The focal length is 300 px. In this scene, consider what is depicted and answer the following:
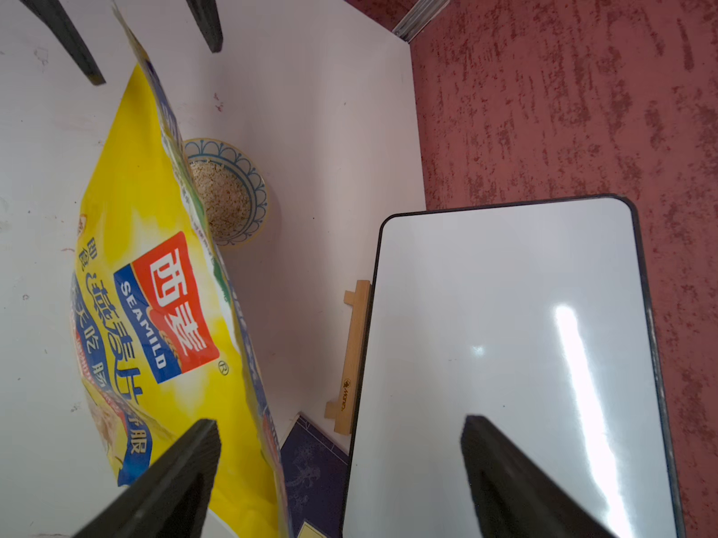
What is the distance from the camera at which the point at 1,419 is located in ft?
0.779

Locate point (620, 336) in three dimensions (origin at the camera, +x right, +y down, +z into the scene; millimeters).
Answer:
(255, 61, 318)

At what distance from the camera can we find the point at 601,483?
289 mm

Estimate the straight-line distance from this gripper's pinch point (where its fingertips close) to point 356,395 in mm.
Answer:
330

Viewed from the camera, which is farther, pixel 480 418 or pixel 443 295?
pixel 443 295

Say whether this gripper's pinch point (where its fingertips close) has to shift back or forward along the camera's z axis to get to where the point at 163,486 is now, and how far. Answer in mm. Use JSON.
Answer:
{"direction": "back", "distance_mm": 23}

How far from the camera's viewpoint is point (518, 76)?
1.735ft

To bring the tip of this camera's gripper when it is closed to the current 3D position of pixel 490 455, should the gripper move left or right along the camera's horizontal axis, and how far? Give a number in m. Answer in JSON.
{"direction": "right", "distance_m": 0.039}

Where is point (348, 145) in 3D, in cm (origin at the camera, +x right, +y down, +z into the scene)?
(-2.1, -20.7, 53.6)

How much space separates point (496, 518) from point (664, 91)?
20.64 inches

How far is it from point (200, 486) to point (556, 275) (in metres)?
0.383

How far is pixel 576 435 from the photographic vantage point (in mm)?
307

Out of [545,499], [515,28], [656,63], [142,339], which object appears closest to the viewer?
[545,499]

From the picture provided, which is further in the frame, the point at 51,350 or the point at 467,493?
the point at 467,493

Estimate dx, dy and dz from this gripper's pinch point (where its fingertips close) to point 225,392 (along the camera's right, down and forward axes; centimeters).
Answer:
(-6.1, 0.9, 5.2)

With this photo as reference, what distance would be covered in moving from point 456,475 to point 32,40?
2.024 ft

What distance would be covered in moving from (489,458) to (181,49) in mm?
508

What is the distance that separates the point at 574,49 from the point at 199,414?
2.072ft

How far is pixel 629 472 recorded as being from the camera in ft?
0.934

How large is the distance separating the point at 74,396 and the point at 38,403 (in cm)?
2.5

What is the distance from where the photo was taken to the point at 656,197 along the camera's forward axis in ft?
1.279

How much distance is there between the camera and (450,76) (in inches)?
25.17

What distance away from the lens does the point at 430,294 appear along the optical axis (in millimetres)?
412

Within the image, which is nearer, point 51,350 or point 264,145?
point 51,350

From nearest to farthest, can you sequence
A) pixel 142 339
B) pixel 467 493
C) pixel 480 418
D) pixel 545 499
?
1. pixel 545 499
2. pixel 480 418
3. pixel 142 339
4. pixel 467 493

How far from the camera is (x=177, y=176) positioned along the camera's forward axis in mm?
146

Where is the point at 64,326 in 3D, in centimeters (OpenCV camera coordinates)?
(-28.4, 5.1, 27.0)
